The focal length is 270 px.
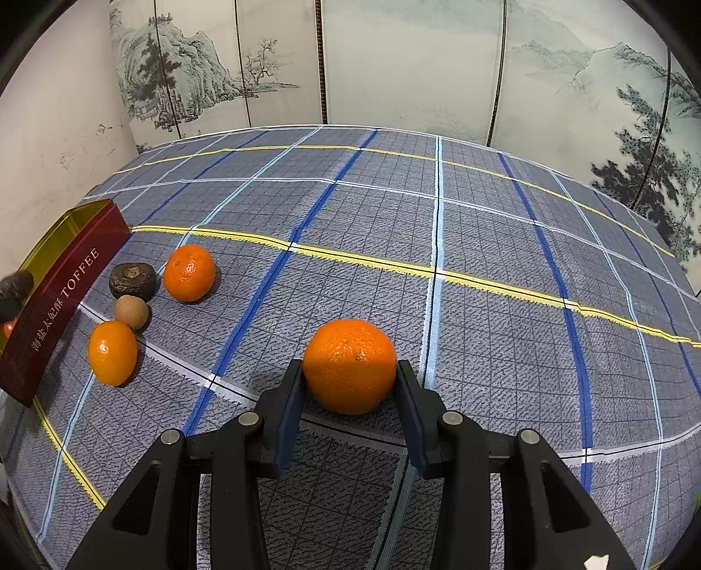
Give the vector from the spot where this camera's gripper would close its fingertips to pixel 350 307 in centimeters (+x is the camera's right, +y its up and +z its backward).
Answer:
(0.0, 3.1, -2.5)

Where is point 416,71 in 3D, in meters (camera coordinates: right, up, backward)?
(0.182, 0.603, -0.512)

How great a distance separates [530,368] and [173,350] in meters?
0.208

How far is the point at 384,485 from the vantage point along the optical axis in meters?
0.093

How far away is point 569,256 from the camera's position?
0.600 feet

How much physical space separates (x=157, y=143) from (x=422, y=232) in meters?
1.729

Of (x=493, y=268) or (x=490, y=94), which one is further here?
(x=490, y=94)

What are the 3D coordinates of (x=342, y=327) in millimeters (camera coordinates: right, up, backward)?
(-2, -12, -108)

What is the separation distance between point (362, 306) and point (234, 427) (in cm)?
10.1

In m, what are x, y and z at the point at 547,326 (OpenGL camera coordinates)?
(0.129, -0.019, -0.138)

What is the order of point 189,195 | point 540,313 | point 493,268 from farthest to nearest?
1. point 189,195
2. point 493,268
3. point 540,313

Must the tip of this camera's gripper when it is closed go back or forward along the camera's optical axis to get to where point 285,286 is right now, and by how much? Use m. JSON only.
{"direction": "forward", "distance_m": 0.036}

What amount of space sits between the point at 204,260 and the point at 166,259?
7.8 centimetres

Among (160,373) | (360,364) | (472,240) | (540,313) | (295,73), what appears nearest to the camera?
(360,364)

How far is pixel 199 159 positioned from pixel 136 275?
313mm

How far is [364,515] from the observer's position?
0.084 meters

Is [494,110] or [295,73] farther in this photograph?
[295,73]

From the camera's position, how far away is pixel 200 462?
60 mm

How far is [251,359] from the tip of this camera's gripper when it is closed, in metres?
0.052

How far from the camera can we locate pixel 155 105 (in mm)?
898

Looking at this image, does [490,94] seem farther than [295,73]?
No

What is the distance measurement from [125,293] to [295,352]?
0.435 ft

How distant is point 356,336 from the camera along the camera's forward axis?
4.11 inches

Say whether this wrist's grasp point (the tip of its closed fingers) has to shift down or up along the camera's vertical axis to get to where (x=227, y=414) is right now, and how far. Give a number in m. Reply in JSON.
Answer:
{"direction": "down", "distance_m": 0.020}

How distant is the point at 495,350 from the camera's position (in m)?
0.132

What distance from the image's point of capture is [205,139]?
1.490ft

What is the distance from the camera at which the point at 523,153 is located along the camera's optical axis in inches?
22.01
